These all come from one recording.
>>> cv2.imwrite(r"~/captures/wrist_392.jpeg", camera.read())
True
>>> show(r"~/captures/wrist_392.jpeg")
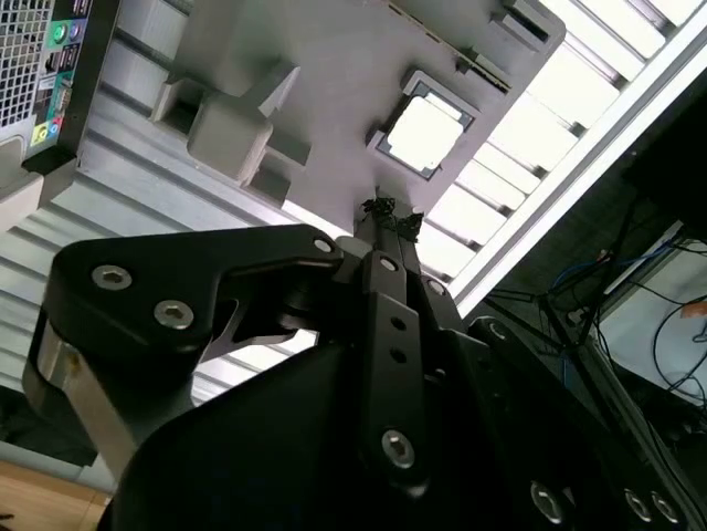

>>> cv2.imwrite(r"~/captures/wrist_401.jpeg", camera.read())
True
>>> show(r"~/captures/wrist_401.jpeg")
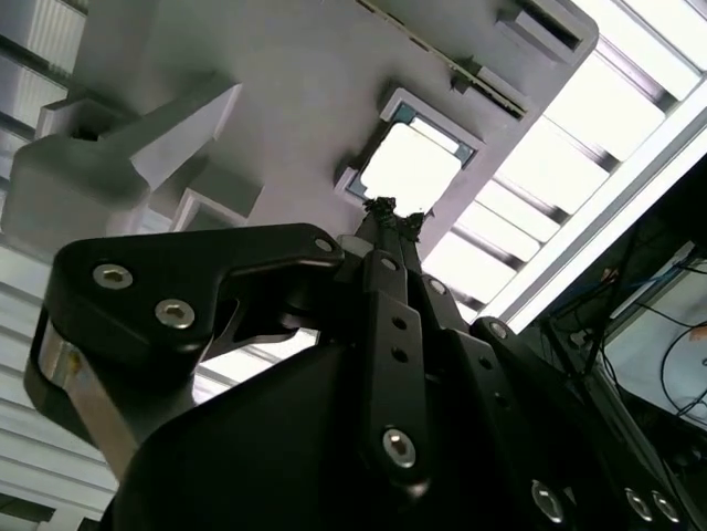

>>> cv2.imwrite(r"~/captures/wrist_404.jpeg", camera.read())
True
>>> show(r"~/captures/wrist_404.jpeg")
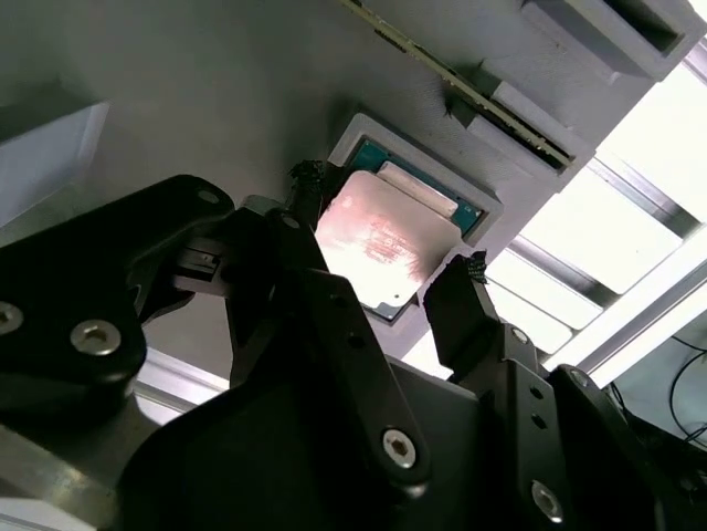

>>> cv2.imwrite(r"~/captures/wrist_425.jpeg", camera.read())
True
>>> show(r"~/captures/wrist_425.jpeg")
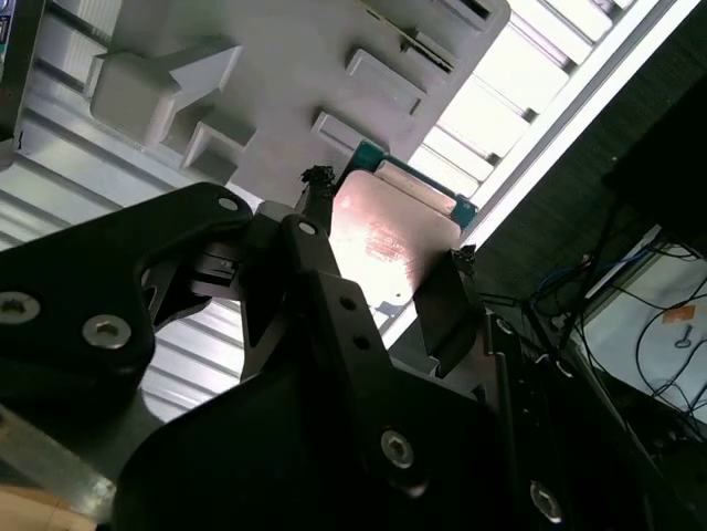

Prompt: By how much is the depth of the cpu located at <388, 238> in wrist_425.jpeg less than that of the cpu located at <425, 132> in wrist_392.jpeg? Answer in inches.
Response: 6.5 inches

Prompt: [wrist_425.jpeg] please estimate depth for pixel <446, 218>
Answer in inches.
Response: About 5.5 inches

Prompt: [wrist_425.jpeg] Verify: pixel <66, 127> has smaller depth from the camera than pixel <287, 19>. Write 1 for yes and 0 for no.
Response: 0

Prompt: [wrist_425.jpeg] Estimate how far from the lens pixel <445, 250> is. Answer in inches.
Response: About 5.7 inches

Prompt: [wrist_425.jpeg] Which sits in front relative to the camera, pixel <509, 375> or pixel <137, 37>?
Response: Pixel <509, 375>

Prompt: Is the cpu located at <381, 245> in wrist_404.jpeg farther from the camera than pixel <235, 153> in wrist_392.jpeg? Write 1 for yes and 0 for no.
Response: 0

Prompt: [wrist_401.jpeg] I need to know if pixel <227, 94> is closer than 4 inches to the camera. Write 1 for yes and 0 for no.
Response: 0

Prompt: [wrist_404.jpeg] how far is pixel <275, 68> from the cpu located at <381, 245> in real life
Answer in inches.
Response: About 2.5 inches

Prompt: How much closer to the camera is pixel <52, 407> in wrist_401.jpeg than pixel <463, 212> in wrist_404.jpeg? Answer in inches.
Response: 2.5 inches

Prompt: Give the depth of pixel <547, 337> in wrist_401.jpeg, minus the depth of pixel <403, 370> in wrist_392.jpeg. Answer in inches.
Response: 44.6 inches

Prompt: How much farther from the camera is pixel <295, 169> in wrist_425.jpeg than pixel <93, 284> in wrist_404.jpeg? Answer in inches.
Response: 10.5 inches

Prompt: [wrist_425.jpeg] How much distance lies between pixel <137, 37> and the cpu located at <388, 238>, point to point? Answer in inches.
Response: About 10.2 inches

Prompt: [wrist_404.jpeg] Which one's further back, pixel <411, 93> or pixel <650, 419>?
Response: Pixel <650, 419>

